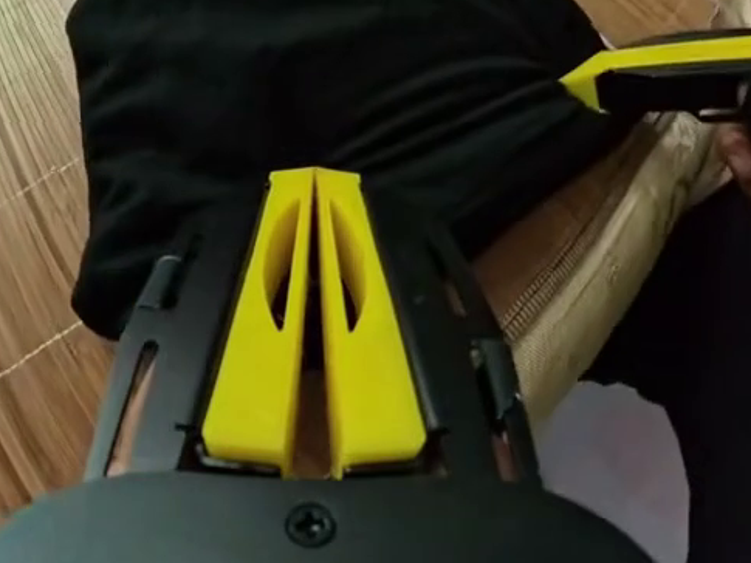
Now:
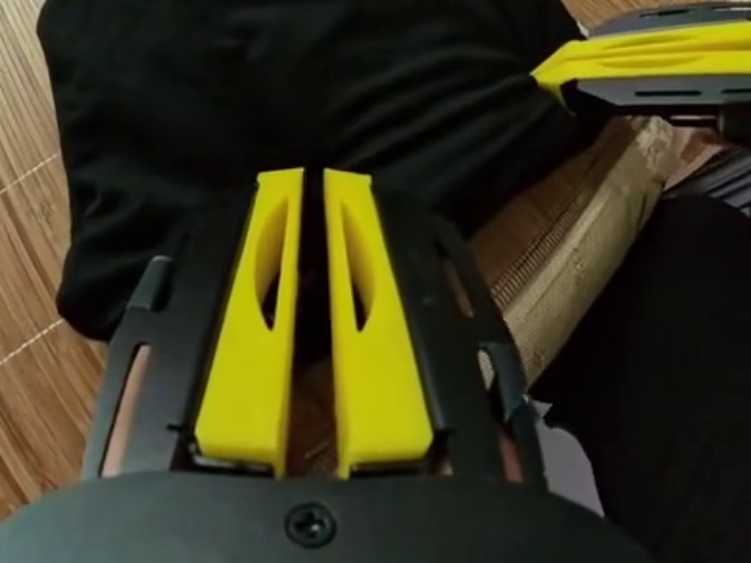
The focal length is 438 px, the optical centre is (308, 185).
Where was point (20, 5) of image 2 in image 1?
[48, 10]
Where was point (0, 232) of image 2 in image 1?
[22, 230]
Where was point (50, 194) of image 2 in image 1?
[76, 192]
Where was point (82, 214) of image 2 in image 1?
[101, 208]
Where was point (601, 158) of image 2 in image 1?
[628, 160]
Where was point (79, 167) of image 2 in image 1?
[101, 162]
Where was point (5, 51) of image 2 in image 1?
[32, 54]
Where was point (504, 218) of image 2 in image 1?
[536, 219]
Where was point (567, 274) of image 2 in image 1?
[601, 275]
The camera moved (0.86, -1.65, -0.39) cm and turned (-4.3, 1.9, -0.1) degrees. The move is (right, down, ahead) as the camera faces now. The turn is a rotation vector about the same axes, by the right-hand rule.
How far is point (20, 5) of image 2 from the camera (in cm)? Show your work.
In image 1: (48, 10)
Lens distortion: too large to triangulate
Estimated depth ≈ 25.1 cm
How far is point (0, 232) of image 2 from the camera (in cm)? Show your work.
In image 1: (22, 230)
Lens distortion: too large to triangulate
Estimated depth ≈ 19.5 cm
